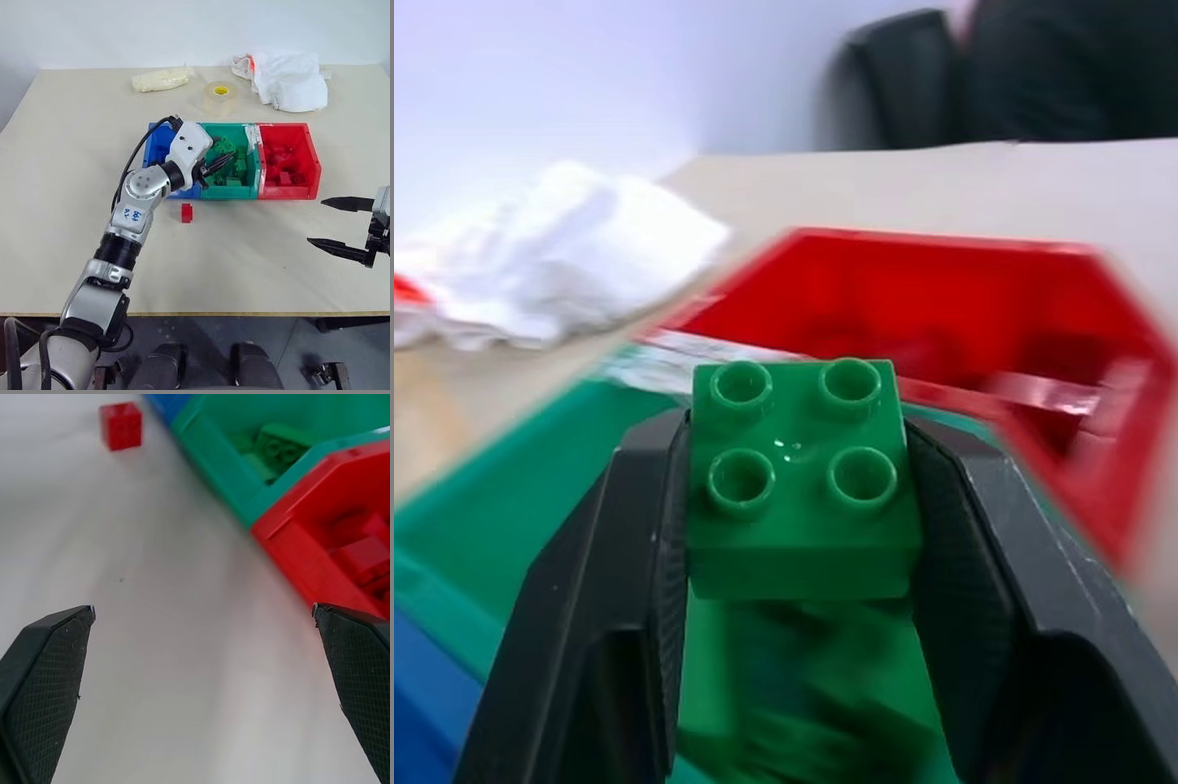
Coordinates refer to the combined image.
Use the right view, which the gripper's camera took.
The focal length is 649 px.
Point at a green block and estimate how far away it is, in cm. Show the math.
Location: (799, 472)
Edges: (801, 362), (801, 598)
Apparent span = 598 − 362 = 236 px
Actual span ≈ 3.5 cm
Distance from the camera = focal length × actual span ÷ apparent span = 649 × 3.5 ÷ 236 = 9.6 cm
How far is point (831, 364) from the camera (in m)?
0.093
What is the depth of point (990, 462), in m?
0.075
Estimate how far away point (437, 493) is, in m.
0.188
